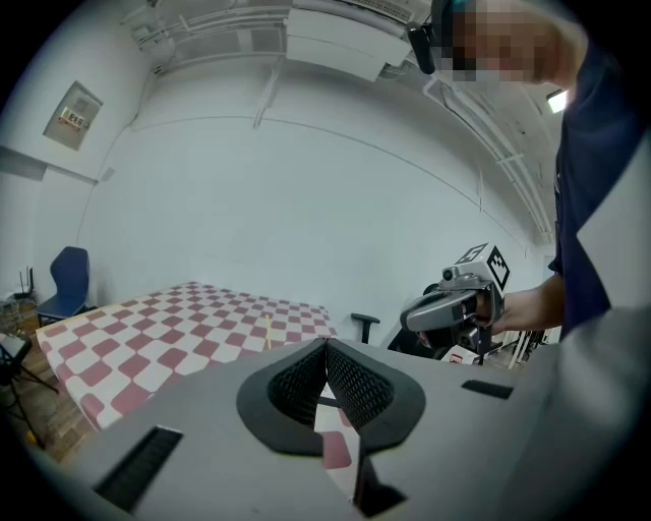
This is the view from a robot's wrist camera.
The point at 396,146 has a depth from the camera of 114 cm.
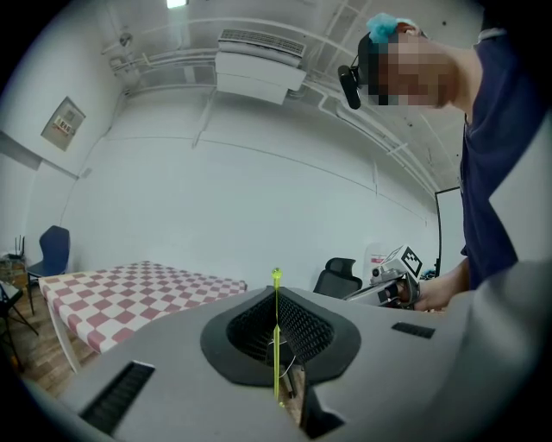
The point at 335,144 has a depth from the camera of 167 cm.
